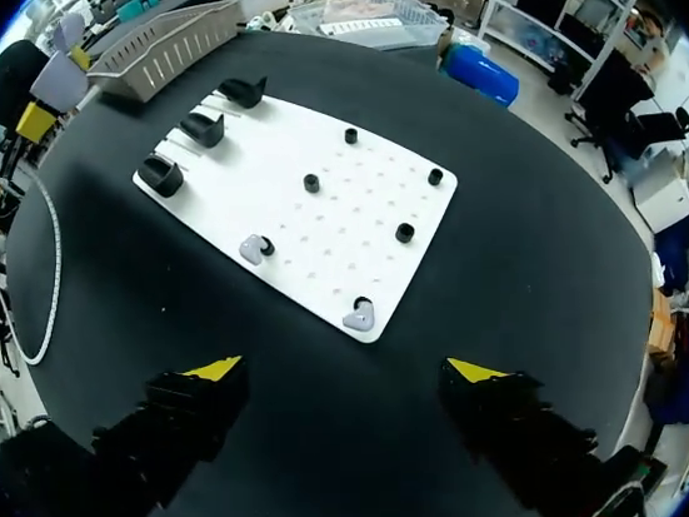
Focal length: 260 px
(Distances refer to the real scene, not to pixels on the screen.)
Measured point to point, the spot at pixel (314, 152) and the spot at pixel (389, 391) are 199 millimeters apart.
The spot at pixel (249, 61) appears at a camera distance of 286 millimeters.
Between the spot at pixel (290, 478) and the spot at pixel (139, 357), the one that lies farther from the camera is the spot at pixel (139, 357).
The distance between the camera and the spot at pixel (314, 152) comes out to 214 millimeters.
